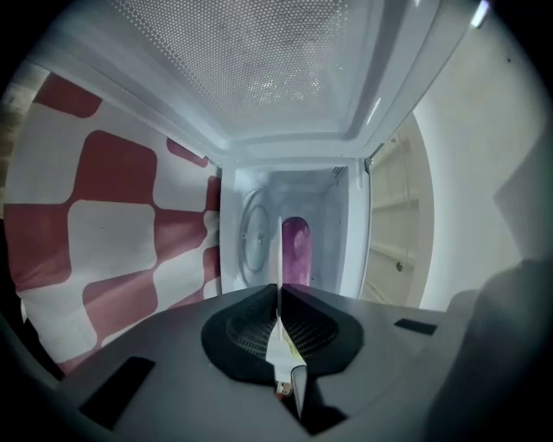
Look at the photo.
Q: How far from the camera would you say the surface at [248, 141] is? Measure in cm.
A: It's 15 cm away.
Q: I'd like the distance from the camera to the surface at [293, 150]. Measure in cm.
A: I'd say 16 cm.
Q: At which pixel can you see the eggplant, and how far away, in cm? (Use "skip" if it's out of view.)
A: [295, 247], 15 cm
